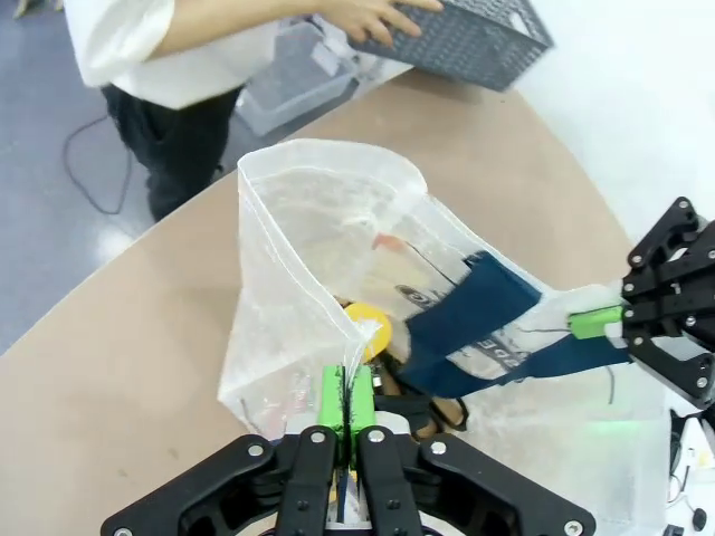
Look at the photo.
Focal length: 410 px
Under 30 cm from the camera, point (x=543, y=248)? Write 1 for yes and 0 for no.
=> 0
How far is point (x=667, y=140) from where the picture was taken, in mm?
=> about 714 mm
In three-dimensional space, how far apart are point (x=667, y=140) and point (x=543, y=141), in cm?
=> about 39.7 cm
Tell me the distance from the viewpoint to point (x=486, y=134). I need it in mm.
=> about 622 mm
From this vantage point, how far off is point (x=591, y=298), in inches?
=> about 8.6 in
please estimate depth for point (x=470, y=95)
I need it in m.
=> about 0.640 m
